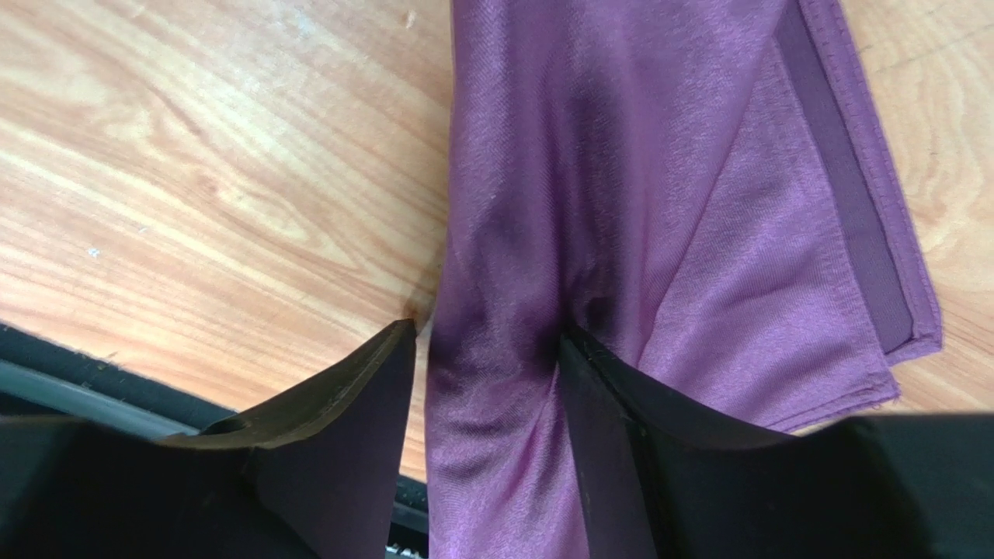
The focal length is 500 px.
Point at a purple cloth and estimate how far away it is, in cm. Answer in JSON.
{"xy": [678, 214], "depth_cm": 13.2}
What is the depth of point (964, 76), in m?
0.12
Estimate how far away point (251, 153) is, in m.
0.12
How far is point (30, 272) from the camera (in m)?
0.14
